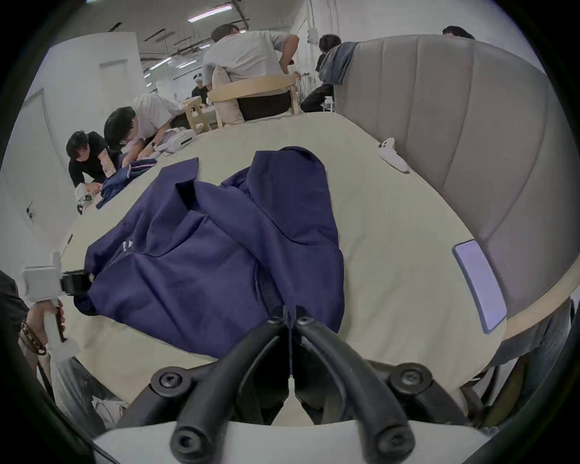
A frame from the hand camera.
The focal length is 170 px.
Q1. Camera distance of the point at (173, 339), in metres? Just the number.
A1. 0.159

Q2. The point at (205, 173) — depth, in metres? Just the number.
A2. 0.434

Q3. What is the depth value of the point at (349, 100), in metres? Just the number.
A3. 0.582

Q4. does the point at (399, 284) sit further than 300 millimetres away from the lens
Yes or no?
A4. No

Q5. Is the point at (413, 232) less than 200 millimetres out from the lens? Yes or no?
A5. No

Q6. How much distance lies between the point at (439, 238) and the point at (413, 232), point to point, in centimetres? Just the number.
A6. 5.5

